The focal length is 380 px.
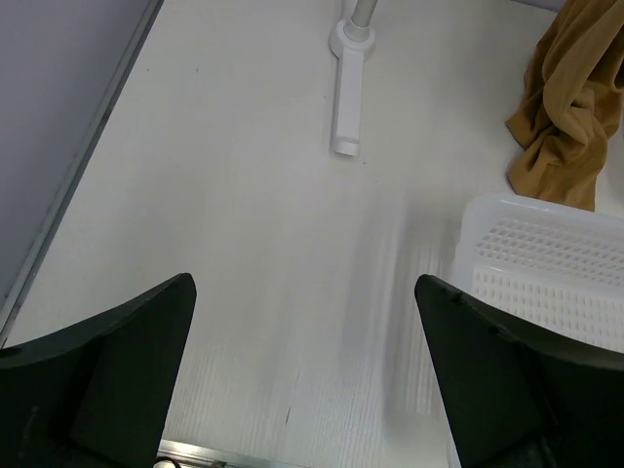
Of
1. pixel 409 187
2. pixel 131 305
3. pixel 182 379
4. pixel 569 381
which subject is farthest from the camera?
pixel 409 187

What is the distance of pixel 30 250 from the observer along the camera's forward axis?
421 mm

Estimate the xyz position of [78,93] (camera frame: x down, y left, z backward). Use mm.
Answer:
(-175, 285, -456)

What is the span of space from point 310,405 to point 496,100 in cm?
47.0

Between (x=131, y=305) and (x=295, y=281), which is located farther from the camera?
(x=295, y=281)

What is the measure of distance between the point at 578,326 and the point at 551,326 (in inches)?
1.36

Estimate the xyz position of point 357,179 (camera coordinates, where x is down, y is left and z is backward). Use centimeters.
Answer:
(-7.0, -5.3, -46.1)

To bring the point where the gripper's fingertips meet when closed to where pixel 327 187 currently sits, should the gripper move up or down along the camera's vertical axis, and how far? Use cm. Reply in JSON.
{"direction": "up", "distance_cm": 7.9}

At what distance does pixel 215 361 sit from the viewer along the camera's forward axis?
1.233 feet

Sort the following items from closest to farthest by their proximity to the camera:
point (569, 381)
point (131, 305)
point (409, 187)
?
point (569, 381) → point (131, 305) → point (409, 187)

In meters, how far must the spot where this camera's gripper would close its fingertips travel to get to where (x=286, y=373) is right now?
0.260

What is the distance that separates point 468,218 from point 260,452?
291mm

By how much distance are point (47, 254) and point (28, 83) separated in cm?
17.5

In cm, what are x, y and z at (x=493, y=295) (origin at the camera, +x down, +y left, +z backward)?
(6.6, -20.6, -43.1)

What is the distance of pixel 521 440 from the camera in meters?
0.080

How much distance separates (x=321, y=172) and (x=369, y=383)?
0.800 feet

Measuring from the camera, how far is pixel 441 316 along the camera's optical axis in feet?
0.417

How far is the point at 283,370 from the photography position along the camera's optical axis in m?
0.380

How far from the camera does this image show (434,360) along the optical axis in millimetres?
134

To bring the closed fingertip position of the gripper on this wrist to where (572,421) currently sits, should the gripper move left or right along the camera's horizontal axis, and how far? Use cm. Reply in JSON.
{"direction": "right", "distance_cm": 4.6}

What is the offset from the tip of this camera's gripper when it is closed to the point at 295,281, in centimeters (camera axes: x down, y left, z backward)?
(2.8, 1.7, -26.2)

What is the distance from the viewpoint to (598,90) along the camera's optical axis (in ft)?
1.497

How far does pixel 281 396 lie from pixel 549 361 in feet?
1.108

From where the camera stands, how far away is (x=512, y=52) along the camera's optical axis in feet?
1.855

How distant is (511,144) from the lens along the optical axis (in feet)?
1.667

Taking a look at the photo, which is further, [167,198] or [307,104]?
[307,104]
